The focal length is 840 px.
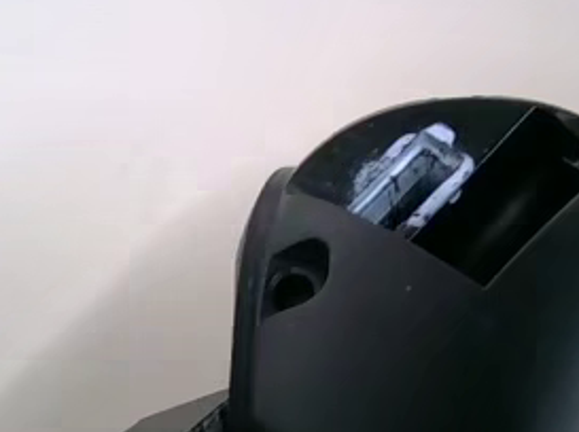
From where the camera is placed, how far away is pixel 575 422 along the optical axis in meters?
0.078

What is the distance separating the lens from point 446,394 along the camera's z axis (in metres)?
0.082

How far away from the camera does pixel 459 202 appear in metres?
0.101

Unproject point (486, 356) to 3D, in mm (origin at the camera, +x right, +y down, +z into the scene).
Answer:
(20, 14, 82)

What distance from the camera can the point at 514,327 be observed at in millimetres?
84

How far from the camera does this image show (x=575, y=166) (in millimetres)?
103

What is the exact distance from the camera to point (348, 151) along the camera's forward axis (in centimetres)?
10.8

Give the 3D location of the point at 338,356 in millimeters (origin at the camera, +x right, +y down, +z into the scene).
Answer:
(5, 15, 87)

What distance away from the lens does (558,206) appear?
100 millimetres

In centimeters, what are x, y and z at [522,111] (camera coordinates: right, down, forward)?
(2.9, -1.3, 10.5)

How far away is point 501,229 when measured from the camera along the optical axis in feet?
0.328

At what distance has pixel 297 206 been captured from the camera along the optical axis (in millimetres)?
102
